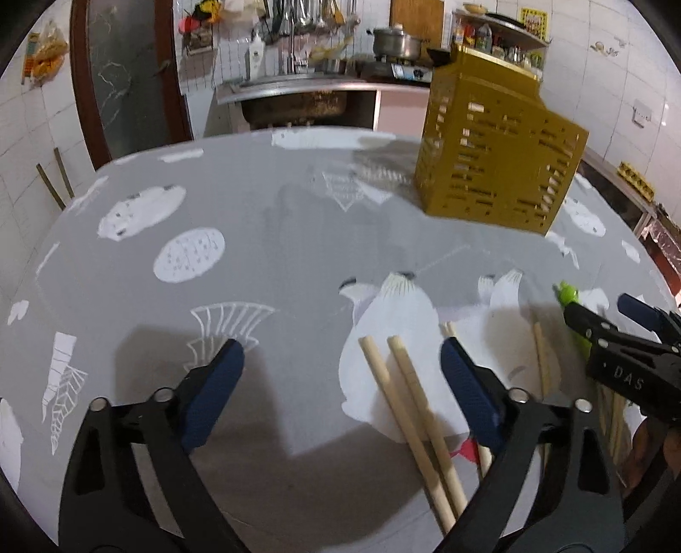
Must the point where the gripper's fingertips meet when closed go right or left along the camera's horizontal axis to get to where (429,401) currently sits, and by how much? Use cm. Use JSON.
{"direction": "right", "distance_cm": 4.6}

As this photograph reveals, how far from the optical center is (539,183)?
7.29 inches

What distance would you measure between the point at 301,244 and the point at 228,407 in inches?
4.82

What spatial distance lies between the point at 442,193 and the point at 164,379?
9.71 inches

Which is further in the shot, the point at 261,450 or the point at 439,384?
the point at 439,384

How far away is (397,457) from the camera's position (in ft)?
0.324

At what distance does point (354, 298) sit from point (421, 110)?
1.255 metres

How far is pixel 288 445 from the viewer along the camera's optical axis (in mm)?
102

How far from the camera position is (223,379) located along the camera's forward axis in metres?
0.085

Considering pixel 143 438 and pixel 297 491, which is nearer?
pixel 143 438

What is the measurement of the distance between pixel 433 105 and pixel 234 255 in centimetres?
21.4

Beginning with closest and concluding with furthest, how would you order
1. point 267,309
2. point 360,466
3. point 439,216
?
1. point 360,466
2. point 267,309
3. point 439,216

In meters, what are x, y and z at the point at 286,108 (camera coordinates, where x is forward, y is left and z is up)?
(0.857, 0.205, 0.624)

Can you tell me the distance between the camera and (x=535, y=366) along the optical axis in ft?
0.416

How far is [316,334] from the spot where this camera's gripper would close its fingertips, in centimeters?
1.9

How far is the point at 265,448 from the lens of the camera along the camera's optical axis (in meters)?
0.099

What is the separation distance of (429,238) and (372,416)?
5.68 inches

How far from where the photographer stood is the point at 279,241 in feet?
0.631

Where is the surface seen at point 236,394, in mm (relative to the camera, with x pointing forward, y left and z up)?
(116, 53, -63)

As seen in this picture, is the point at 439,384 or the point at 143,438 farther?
the point at 439,384

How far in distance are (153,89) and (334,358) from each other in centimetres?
156.3

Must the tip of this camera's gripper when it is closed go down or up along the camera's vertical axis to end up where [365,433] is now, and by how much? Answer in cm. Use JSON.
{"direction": "down", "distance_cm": 4.2}

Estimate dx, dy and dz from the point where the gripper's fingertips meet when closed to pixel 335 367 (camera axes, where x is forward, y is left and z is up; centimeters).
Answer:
(0.0, 0.2, -1.5)

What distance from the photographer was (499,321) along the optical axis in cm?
15.1

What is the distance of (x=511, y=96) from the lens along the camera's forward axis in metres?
0.136

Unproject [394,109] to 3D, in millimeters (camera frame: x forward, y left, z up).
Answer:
(997, -243, 719)

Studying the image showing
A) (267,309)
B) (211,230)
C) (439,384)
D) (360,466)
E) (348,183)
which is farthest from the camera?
(348,183)
